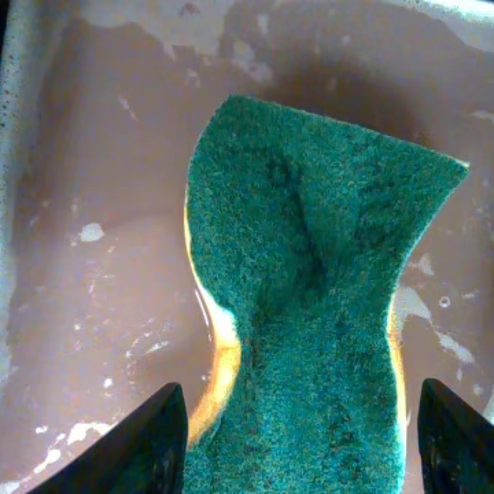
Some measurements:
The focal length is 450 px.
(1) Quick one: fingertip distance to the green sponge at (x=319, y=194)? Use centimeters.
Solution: around 5.0 cm
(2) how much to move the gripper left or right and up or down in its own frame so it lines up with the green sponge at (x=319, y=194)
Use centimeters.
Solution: right: 0.4 cm / up: 3.5 cm
